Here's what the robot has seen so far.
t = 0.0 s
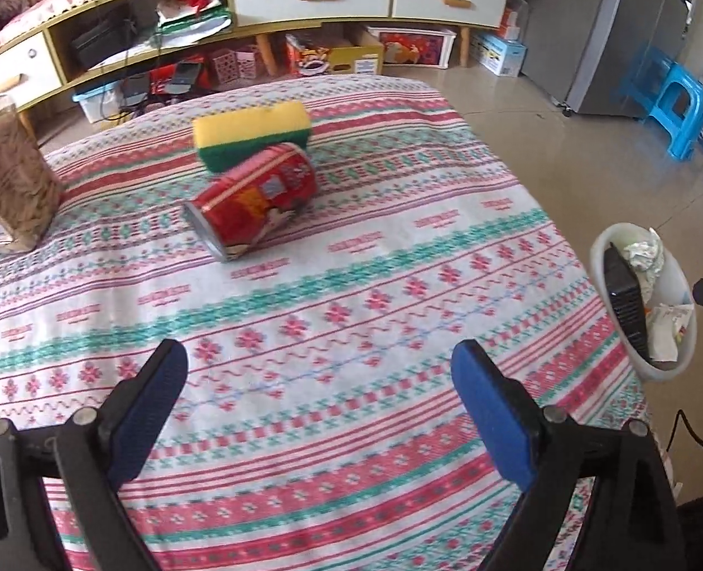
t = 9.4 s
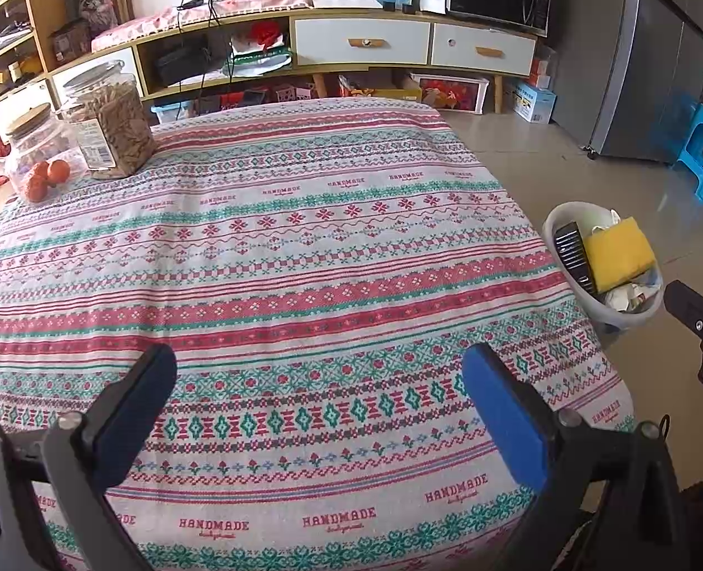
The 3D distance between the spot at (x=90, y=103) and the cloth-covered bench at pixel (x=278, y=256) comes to three hundred thirteen millimetres.
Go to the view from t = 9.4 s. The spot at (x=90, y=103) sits two hundred eighty millimetres from the camera.
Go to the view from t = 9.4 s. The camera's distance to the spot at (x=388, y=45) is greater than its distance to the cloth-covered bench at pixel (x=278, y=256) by six hundred sixty-one millimetres.
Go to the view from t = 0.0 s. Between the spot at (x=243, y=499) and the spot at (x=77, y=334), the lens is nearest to the spot at (x=243, y=499).
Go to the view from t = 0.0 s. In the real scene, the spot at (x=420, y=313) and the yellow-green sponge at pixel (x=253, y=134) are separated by one hundred sixty-nine millimetres, point to point.
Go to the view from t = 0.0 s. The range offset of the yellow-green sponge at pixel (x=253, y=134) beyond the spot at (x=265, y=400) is thirty-three millimetres.
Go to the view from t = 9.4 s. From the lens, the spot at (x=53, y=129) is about two hundred ninety-eight millimetres away.
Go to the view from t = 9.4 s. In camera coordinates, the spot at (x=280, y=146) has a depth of four hundred eight millimetres.
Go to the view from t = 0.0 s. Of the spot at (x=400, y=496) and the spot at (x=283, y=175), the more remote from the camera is the spot at (x=283, y=175).
